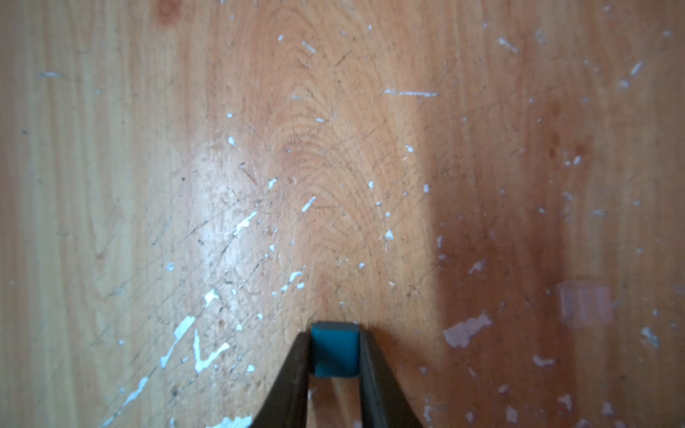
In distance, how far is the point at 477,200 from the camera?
0.10m

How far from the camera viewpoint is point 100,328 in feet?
0.33

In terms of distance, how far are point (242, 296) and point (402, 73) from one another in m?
0.11

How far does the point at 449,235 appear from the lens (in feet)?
0.32

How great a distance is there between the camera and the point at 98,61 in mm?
99

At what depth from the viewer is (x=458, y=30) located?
0.319 ft

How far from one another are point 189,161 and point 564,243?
156 mm

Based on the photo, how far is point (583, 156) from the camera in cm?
9.7

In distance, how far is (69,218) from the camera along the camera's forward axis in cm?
9.9

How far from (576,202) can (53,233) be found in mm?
215

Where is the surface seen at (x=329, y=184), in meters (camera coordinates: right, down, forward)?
(-0.003, -0.010, 0.098)

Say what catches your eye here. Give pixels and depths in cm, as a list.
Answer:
- blue cover [335, 352]: 9.1 cm
- scratched wooden table [334, 166]: 9.8 cm

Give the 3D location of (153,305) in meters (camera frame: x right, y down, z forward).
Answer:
(-0.075, 0.037, 0.099)

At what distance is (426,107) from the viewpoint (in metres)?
0.10

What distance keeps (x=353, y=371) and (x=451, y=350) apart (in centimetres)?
4.1
